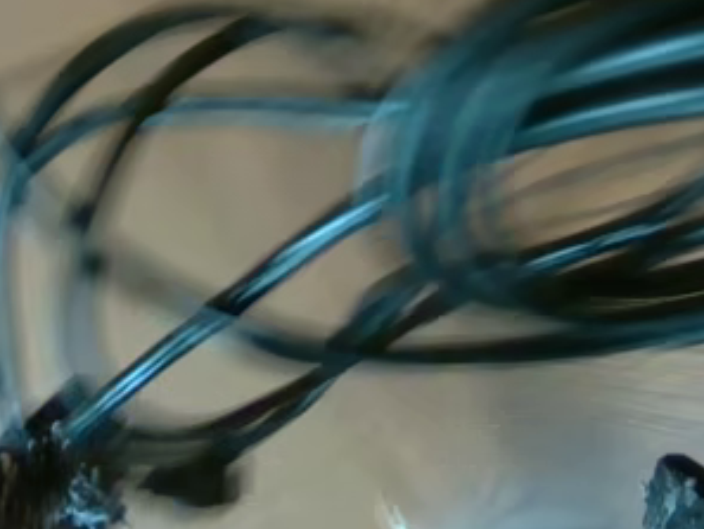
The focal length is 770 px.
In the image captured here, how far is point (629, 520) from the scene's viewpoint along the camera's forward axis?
28.0 cm

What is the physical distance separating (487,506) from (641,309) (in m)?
0.34

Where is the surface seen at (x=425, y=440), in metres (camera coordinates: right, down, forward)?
(0.053, 0.125, 0.561)

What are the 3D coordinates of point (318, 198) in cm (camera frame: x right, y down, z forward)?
(-2.1, -4.2, 48.0)

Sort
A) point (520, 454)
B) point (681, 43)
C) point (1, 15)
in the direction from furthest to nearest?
point (1, 15) > point (520, 454) > point (681, 43)

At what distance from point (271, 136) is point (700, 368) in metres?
0.38

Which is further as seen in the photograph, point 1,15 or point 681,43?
point 1,15

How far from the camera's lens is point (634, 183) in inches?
6.80

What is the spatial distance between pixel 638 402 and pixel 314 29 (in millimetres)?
193

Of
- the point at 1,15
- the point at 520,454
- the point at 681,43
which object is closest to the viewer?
the point at 681,43

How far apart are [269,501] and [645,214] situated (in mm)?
924

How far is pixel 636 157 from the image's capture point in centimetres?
16.8

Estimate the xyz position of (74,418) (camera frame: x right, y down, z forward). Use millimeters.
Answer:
(-75, 42, 213)

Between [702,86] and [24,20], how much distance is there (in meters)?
0.91

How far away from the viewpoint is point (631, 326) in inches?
6.77

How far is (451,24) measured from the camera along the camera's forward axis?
21.3 cm

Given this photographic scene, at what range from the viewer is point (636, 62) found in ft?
0.42

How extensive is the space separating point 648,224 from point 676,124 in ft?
0.08

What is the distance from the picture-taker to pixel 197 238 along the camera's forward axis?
0.99 metres

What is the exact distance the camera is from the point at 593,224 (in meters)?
0.19

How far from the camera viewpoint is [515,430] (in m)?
0.35
